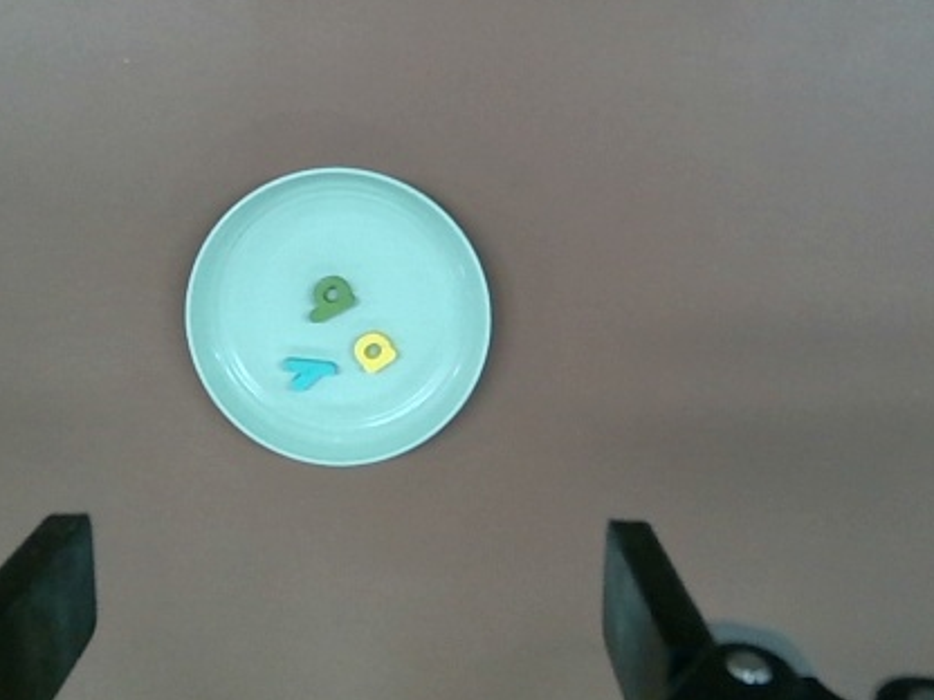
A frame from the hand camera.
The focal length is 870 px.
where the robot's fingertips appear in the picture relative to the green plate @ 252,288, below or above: below
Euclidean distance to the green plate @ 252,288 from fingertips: 42.9cm
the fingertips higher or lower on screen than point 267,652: higher
